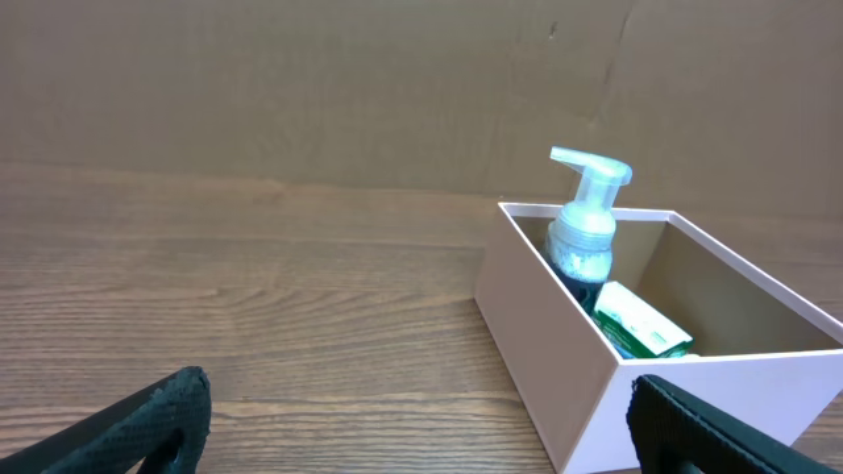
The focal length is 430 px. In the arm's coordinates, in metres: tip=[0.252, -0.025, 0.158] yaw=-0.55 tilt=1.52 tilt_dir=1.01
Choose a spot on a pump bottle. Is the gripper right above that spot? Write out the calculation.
Pump bottle: pixel (584, 236)
Going straight down, the gripper lands: below the picture
Gap right in the picture ≈ 0.122 m
Gap up in the picture ≈ 0.195 m
Picture right, in the arm's axes = (cos(yaw), sin(yaw)) = (cos(-0.55), sin(-0.55)) = (0.853, -0.523)
Picture up, in the arm's axes = (-sin(yaw), cos(yaw)) = (0.523, 0.853)
Move = gap right · picture right + gap up · picture up = 0.122 · (0.853, -0.523) + 0.195 · (0.523, 0.853) = (0.206, 0.103) m
Goal = tip + move = (0.252, -0.025) + (0.206, 0.103) = (0.458, 0.078) m
Length of the move = √(0.206² + 0.103²) = 0.230 m
Lined up (within 0.02 m)? 0.230 ≥ 0.02, so no
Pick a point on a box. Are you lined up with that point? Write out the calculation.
Box: pixel (553, 356)
Going straight down, the gripper lands: below the picture
Gap right in the picture ≈ 0.101 m
Gap up in the picture ≈ 0.134 m
Picture right, in the arm's axes = (cos(yaw), sin(yaw)) = (cos(-0.55), sin(-0.55)) = (0.853, -0.523)
Picture up, in the arm's axes = (-sin(yaw), cos(yaw)) = (0.523, 0.853)
Move = gap right · picture right + gap up · picture up = 0.101 · (0.853, -0.523) + 0.134 · (0.523, 0.853) = (0.156, 0.061) m
Goal = tip + move = (0.252, -0.025) + (0.156, 0.061) = (0.408, 0.036) m
Length of the move = √(0.156² + 0.061²) = 0.168 m
Lined up (within 0.02 m)? 0.168 ≥ 0.02, so no
